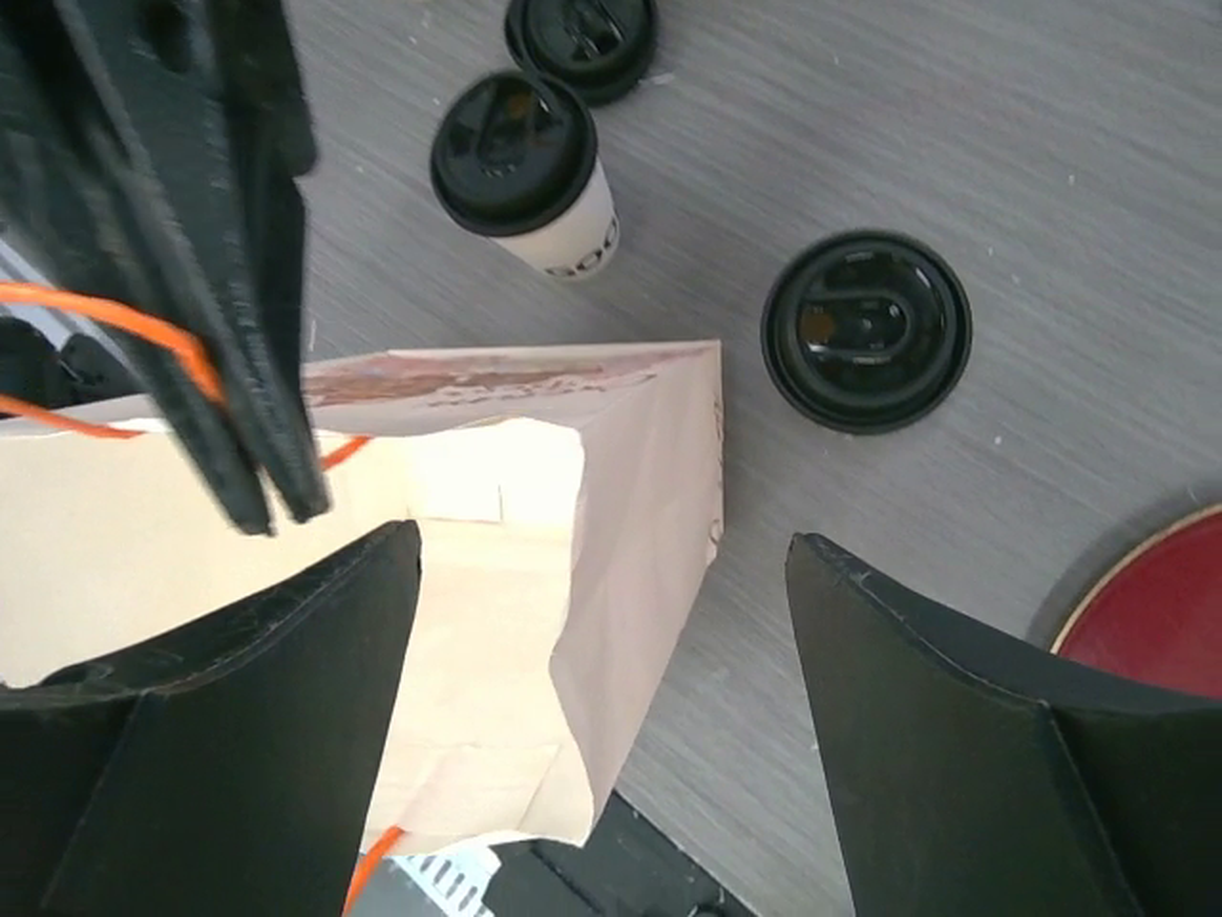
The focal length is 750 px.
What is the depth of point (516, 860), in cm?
44.6
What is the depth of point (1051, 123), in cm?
42.1
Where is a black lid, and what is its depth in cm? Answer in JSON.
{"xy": [867, 316], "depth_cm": 31.3}
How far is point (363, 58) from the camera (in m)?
0.550
